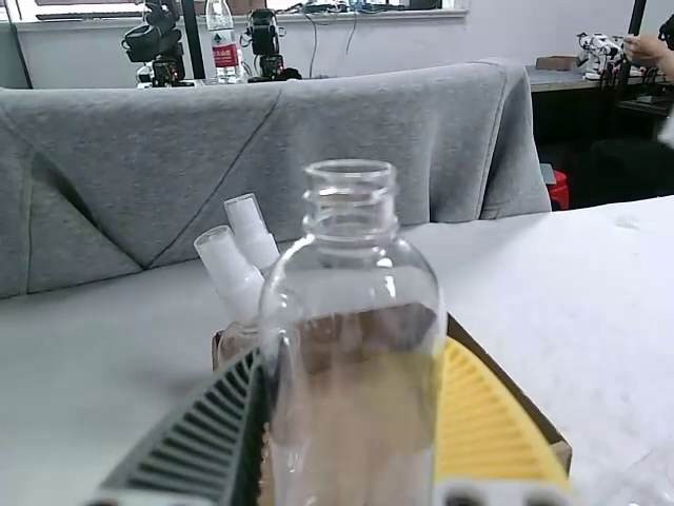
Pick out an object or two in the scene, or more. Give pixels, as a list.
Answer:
- clear bottle (353, 348)

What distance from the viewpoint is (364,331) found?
0.09 m

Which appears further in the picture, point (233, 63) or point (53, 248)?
point (233, 63)

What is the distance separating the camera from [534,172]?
0.48 meters

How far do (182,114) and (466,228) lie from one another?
0.29 m

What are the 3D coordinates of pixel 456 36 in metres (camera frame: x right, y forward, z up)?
(0.546, 2.198, 1.006)

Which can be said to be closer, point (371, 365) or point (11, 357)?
point (371, 365)

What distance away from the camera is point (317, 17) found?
80.13 inches

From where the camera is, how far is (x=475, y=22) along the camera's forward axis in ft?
7.18

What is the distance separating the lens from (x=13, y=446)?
0.29 meters

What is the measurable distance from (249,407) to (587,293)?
0.35 metres

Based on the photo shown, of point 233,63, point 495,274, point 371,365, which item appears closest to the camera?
point 371,365

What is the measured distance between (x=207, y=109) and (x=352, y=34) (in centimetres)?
195.0

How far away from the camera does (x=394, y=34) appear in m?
2.13

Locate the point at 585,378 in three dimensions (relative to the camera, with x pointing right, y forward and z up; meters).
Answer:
(0.155, 0.301, -0.078)

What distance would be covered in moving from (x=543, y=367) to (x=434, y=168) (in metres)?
0.20

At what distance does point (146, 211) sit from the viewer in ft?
1.27

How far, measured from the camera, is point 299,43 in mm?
2061
